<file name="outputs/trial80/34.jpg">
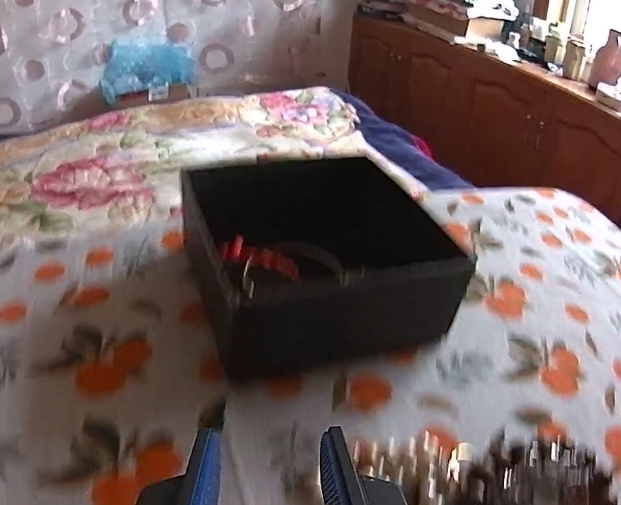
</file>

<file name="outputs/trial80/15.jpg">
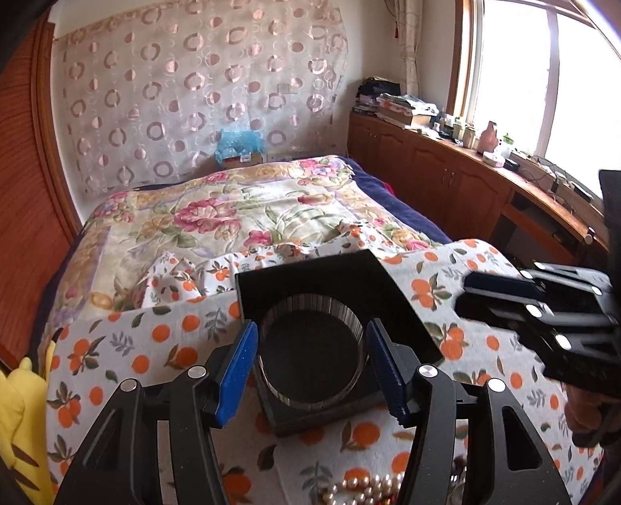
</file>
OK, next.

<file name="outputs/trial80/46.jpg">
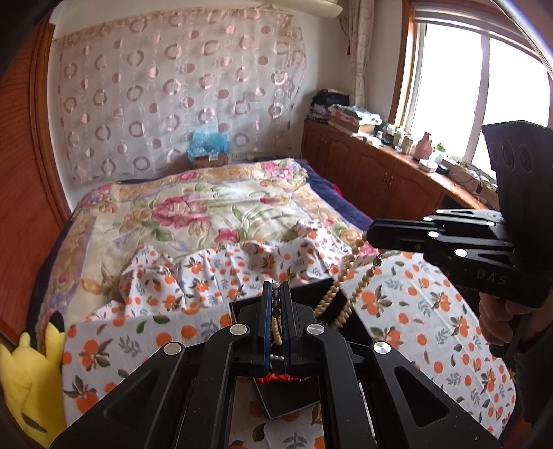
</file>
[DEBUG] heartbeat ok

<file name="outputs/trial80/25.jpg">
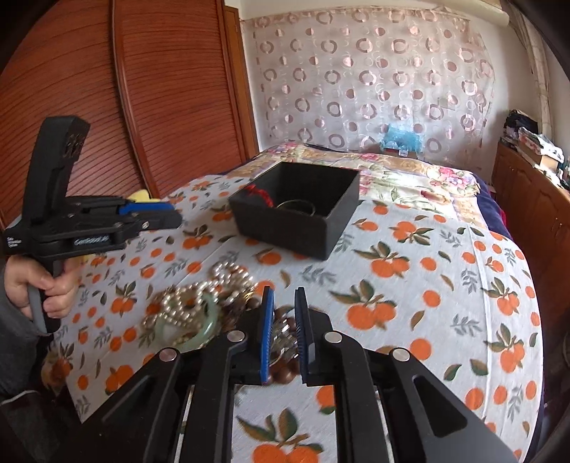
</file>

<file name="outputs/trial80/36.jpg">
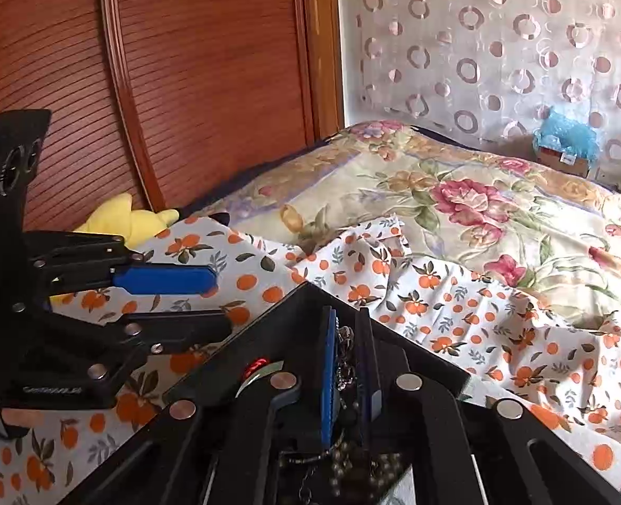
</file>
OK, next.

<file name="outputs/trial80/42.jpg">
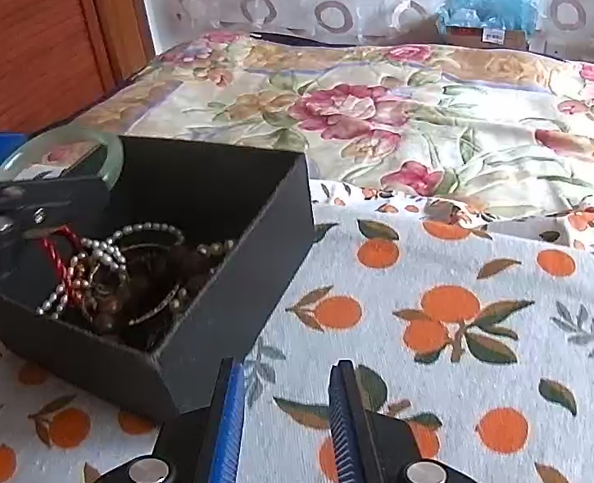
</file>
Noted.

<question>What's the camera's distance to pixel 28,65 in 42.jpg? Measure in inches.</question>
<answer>The z-distance from the camera to pixel 28,65 in 42.jpg is 40.4 in.</answer>
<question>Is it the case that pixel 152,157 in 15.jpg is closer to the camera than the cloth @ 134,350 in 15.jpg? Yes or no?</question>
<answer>No.</answer>
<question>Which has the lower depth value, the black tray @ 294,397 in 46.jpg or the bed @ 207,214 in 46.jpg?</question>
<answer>Weighing the black tray @ 294,397 in 46.jpg against the bed @ 207,214 in 46.jpg for camera distance, the nearer is the black tray.</answer>
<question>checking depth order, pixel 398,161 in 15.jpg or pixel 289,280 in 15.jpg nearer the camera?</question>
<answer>Pixel 398,161 in 15.jpg and pixel 289,280 in 15.jpg differ in depth, and the closer of them is pixel 289,280 in 15.jpg.</answer>
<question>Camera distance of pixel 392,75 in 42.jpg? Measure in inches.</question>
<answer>Looking through the camera, pixel 392,75 in 42.jpg is about 45.7 in away.</answer>
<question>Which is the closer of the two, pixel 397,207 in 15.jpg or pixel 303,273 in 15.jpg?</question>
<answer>Depth-wise, of pixel 397,207 in 15.jpg and pixel 303,273 in 15.jpg, the nearer is pixel 303,273 in 15.jpg.</answer>
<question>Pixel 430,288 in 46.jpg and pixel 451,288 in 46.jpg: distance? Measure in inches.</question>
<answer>A straight line from pixel 430,288 in 46.jpg to pixel 451,288 in 46.jpg would be 2.7 in long.</answer>
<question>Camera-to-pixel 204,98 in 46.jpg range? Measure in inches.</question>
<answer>From the lens, pixel 204,98 in 46.jpg is about 58.0 in away.</answer>
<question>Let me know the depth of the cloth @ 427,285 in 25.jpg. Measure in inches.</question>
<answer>Measured from the camera, the cloth @ 427,285 in 25.jpg is 7.4 in away.</answer>
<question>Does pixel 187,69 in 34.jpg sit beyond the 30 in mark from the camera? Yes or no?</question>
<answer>Yes.</answer>
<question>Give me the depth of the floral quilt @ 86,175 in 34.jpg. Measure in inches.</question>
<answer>Along the camera's viewing axis, the floral quilt @ 86,175 in 34.jpg is 39.7 in out.</answer>
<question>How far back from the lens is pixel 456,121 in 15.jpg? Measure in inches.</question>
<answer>The depth of pixel 456,121 in 15.jpg is 53.4 in.</answer>
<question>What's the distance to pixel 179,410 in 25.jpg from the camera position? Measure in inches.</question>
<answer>The camera's distance to pixel 179,410 in 25.jpg comes out to 2.0 in.</answer>
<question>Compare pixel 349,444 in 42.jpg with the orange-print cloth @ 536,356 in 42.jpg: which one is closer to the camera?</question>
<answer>In the comparison between pixel 349,444 in 42.jpg and the orange-print cloth @ 536,356 in 42.jpg, the closer to the camera is pixel 349,444 in 42.jpg.</answer>
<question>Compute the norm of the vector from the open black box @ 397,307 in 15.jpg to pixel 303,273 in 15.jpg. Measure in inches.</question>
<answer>The estimated distance from pixel 303,273 in 15.jpg to the open black box @ 397,307 in 15.jpg is 3.4 in.</answer>
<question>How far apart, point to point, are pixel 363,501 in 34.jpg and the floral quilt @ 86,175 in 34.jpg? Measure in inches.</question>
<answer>Taking depth into account, pixel 363,501 in 34.jpg and the floral quilt @ 86,175 in 34.jpg are 42.8 in apart.</answer>
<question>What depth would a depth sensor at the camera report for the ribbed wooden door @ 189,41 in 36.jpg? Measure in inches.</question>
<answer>Relative to the camera, the ribbed wooden door @ 189,41 in 36.jpg sits at a depth of 29.2 in.</answer>
